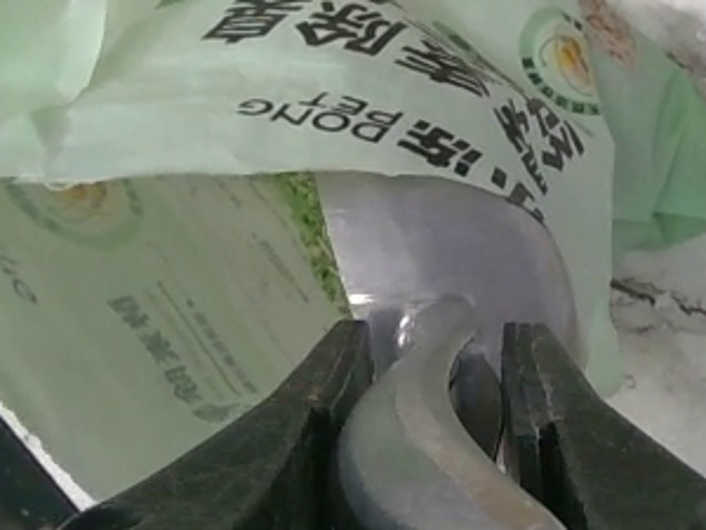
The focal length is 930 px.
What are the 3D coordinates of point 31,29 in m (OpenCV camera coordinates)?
(-0.067, -0.050, 0.204)

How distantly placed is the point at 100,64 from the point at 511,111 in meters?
0.086

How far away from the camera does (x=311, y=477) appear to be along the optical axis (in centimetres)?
8.7

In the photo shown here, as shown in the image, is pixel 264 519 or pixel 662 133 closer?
pixel 264 519

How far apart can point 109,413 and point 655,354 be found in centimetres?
22.6

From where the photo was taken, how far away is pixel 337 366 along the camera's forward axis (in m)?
0.122

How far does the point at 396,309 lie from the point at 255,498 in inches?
3.31

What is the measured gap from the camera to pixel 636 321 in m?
0.376

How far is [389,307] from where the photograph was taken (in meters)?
0.164

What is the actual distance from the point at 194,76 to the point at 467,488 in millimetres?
126

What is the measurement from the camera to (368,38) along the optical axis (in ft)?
0.625

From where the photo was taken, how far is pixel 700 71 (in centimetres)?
35.9

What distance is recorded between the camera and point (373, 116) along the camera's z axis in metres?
0.175

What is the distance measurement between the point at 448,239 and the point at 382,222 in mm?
12

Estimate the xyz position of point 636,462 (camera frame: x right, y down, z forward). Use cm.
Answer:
(2.7, 1.9, 8.6)

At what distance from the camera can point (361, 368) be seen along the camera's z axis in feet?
0.419

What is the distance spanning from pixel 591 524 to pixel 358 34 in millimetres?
138

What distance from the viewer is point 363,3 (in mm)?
202

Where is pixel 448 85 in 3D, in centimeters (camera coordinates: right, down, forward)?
(1.9, -3.6, 18.5)

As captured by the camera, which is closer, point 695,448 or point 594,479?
point 594,479

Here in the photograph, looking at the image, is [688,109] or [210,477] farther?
[688,109]
